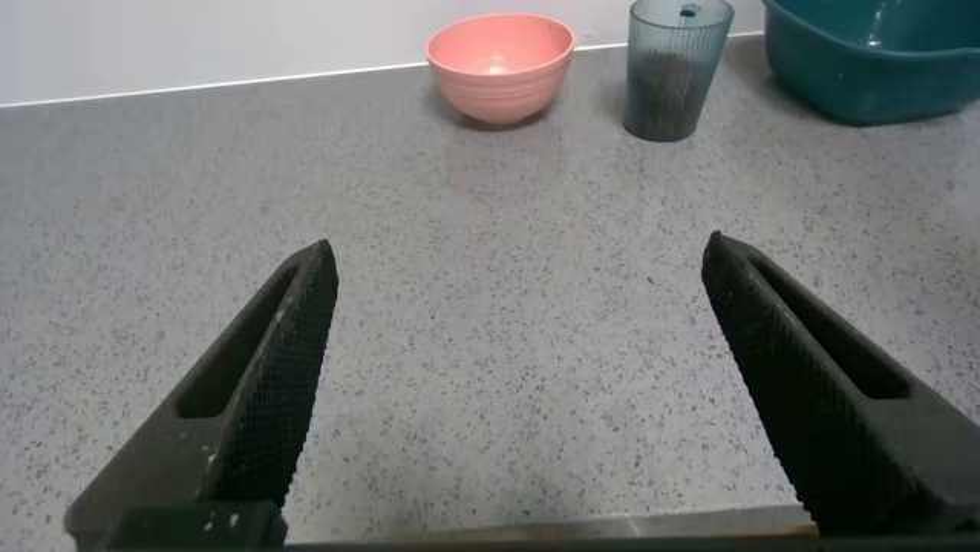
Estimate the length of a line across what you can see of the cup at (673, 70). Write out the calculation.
Actual size ≈ 7.3 cm
Endpoints: (627, 68), (714, 72)
Size in pixels = √((714 − 627)² + (72 − 68)²) = 87 px
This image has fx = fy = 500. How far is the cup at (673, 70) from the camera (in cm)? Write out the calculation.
Distance = focal length × actual size / size in pixels = 500 × 7.3 / 87 = 42.0 cm
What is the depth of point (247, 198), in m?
0.460
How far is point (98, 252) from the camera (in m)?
0.421
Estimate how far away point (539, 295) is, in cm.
35.0
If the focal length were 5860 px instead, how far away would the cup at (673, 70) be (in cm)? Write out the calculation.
Distance = focal length × actual size / size in pixels = 5860 × 7.3 / 87 = 491.7 cm
